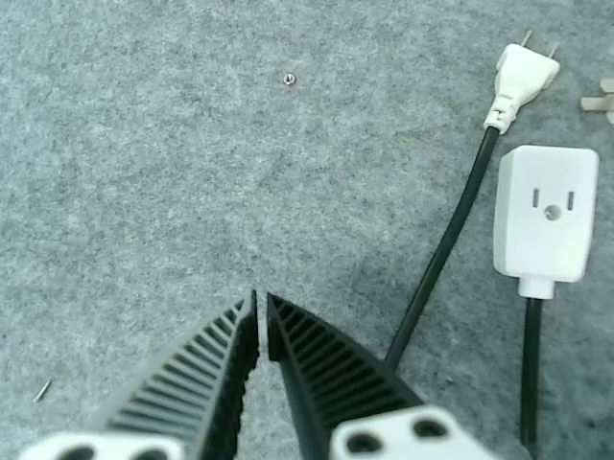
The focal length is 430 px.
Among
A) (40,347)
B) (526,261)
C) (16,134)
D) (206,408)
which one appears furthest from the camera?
(16,134)

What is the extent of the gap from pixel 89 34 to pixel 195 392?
206mm

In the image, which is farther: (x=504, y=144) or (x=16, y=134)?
(x=16, y=134)

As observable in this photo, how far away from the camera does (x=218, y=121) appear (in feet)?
0.662

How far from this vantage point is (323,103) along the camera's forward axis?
0.654 ft

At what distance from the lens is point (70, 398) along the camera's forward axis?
0.179m

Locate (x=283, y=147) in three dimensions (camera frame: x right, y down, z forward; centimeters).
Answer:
(-1.0, -3.8, 19.6)

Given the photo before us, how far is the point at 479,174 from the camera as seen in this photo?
0.182 meters

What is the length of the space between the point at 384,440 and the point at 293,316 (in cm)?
4.7

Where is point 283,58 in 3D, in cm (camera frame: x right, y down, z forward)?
(-1.0, -8.2, 20.6)

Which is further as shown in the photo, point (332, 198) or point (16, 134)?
point (16, 134)

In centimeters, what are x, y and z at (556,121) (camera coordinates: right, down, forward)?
(10.9, -4.7, 18.8)

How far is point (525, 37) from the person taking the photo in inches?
7.76

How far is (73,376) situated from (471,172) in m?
0.188

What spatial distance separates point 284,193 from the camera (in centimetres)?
19.1

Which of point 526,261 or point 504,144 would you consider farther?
point 504,144

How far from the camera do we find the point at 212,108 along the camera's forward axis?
204 mm

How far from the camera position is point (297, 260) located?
7.26 inches

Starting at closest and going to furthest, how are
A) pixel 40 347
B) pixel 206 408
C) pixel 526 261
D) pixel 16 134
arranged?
pixel 206 408 → pixel 526 261 → pixel 40 347 → pixel 16 134

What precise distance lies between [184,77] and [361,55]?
8.5 centimetres

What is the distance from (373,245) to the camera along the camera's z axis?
7.20 inches

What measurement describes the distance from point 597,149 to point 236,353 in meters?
0.175

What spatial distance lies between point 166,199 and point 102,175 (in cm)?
3.3
